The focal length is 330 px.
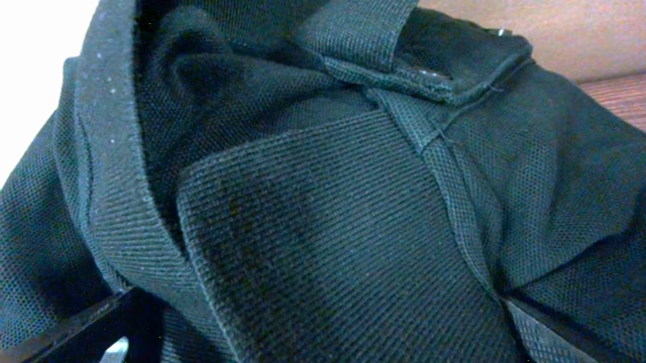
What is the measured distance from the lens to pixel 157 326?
0.082 metres

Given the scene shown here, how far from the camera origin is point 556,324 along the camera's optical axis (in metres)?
0.069

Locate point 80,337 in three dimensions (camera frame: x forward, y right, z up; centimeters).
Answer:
(6.4, -4.8, -3.1)

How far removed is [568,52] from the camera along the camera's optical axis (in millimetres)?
220

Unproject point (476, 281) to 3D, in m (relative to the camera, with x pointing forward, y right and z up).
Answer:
(0.082, 0.040, -0.026)

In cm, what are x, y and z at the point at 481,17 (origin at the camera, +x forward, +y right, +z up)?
(19.7, 9.9, 9.9)

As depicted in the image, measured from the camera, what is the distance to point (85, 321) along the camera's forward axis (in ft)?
0.221

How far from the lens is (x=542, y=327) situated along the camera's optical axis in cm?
6.8

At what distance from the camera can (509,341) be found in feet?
0.247

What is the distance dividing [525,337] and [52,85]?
0.880 ft

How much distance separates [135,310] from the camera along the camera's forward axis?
3.18 inches

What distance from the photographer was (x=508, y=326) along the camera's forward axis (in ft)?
0.256

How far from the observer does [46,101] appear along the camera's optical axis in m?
0.212
